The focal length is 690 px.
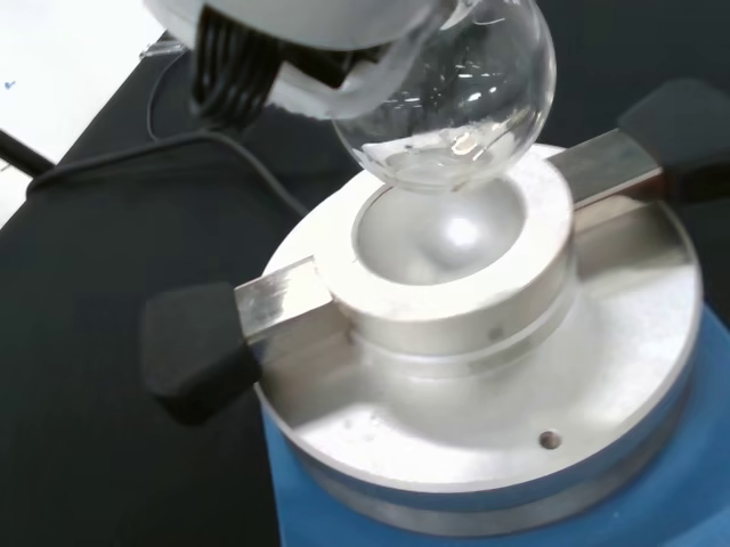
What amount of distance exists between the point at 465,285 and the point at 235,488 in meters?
0.17

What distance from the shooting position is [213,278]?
39.7 centimetres

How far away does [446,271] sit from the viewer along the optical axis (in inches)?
8.20

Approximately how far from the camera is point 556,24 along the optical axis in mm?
484

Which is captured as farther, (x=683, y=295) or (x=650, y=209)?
(x=650, y=209)

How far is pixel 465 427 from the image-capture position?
189mm

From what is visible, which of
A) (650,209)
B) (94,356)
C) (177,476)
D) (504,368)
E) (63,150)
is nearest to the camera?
(504,368)

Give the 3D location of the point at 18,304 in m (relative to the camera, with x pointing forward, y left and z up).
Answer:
(0.429, 0.213, -0.019)

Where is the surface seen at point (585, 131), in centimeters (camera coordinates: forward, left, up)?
(40.0, -12.4, 8.2)

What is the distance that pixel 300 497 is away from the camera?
22.9cm

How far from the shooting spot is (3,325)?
420 mm

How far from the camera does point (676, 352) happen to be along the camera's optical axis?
189 millimetres

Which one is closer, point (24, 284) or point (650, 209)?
point (650, 209)

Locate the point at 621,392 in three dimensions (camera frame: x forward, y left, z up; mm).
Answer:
(185, -67, -31)

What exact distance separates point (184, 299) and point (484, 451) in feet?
0.33

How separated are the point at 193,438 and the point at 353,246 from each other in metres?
0.16

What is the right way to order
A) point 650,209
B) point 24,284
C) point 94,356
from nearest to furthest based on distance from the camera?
1. point 650,209
2. point 94,356
3. point 24,284

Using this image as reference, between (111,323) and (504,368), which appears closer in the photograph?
(504,368)

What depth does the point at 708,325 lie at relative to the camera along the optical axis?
23.1cm

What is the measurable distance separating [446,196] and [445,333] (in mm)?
54

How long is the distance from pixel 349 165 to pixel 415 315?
26.5cm

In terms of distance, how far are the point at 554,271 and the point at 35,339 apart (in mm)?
324

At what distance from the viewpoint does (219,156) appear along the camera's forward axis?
1.586 feet
